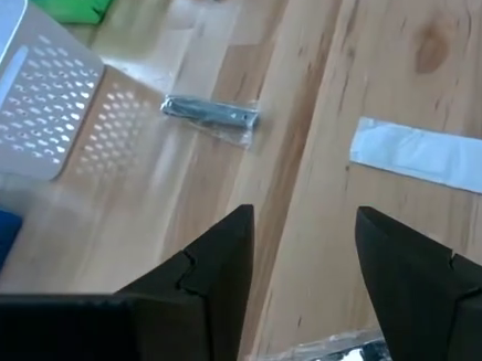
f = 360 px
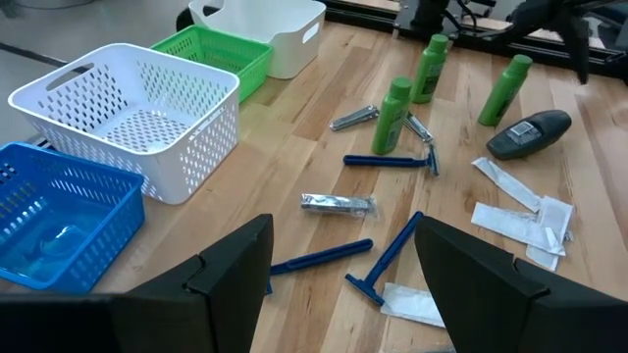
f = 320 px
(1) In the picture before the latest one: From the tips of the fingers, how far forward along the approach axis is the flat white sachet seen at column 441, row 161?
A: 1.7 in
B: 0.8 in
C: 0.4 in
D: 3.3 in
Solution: D
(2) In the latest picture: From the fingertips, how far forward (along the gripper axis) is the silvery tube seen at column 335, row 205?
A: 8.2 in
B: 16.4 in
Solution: A
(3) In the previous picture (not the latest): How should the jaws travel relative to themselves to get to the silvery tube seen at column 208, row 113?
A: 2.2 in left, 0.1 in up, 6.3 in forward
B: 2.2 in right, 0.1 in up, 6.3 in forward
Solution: A
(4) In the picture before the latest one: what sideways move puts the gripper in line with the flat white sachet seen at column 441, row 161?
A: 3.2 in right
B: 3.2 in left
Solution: A
